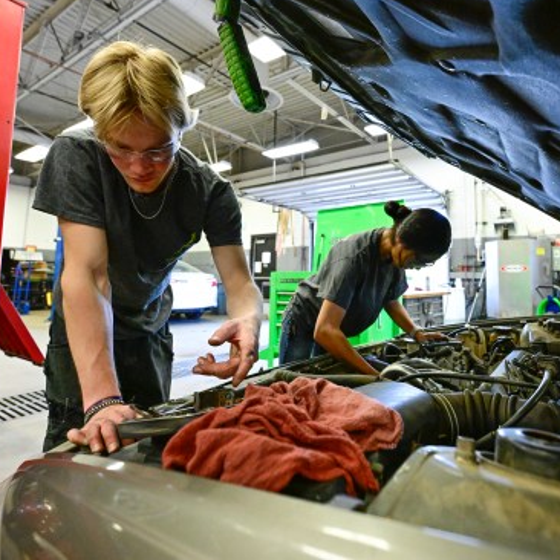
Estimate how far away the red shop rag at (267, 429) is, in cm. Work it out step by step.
Edge pixels: (170, 436), (397, 446)
Real size: about 28.7 cm
Size in pixels = sqrt((397 - 170)^2 + (446 - 436)^2) = 227 px
Focal length: about 410 px
Depth = focal length * real size / size in pixels = 410 * 28.7 / 227 = 51.8 cm
